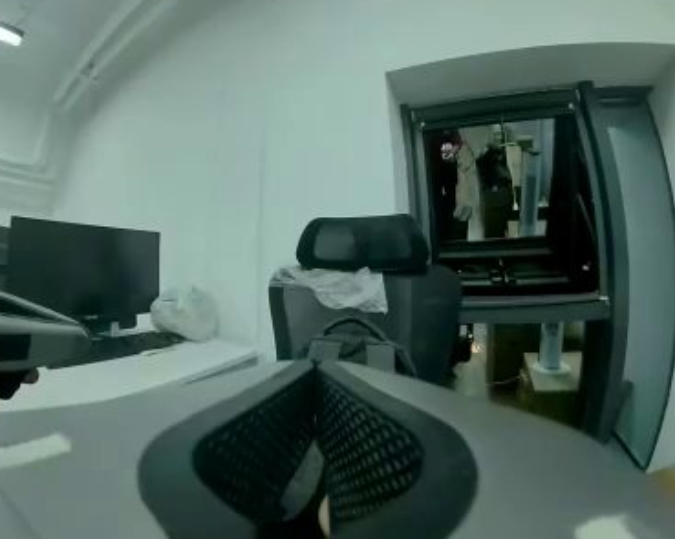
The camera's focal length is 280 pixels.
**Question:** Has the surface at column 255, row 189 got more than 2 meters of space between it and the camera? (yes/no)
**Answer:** no

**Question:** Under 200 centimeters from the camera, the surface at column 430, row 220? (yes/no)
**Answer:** yes

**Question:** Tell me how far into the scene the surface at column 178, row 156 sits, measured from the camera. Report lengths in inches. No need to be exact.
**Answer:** about 52 inches

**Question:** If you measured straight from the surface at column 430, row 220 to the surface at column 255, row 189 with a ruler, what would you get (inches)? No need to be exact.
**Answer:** about 29 inches

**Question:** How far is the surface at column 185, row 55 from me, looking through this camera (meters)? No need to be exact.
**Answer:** about 1.35 meters

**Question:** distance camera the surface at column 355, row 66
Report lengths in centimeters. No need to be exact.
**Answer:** about 86 centimeters

